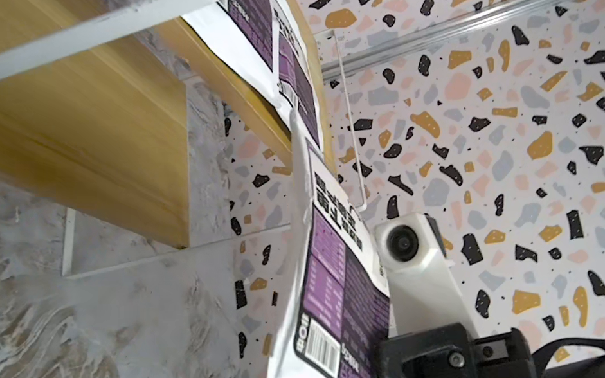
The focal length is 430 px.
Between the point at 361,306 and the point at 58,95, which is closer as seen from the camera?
the point at 361,306

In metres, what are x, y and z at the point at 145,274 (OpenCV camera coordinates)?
(-0.227, 0.118, 0.637)

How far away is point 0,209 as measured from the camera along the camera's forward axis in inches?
17.88

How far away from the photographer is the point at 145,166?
42.6 cm

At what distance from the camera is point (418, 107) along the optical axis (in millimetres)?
937

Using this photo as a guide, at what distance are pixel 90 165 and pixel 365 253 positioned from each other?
248 millimetres

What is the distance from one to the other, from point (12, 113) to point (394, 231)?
0.880 ft

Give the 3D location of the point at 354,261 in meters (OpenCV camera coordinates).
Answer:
(0.027, 0.035, 0.220)

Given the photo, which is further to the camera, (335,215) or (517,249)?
(517,249)

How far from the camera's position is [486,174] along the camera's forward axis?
0.86 metres

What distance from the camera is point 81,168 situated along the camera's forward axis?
351 millimetres

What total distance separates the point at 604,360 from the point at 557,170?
63.1 cm

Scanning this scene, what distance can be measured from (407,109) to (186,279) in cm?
56.3

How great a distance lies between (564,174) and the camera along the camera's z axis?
814 mm

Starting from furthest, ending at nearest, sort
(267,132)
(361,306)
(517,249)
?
(517,249)
(267,132)
(361,306)

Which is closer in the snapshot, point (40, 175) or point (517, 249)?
point (40, 175)

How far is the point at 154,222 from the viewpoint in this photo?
0.42m

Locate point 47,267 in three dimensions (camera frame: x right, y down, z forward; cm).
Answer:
(-28.2, 8.2, 49.0)

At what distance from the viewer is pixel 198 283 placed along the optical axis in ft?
2.50

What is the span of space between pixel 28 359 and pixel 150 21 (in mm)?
409

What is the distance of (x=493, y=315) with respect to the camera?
2.583 ft

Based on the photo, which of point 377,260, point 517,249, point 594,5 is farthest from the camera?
point 594,5

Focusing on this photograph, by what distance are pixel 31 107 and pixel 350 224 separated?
24.7cm
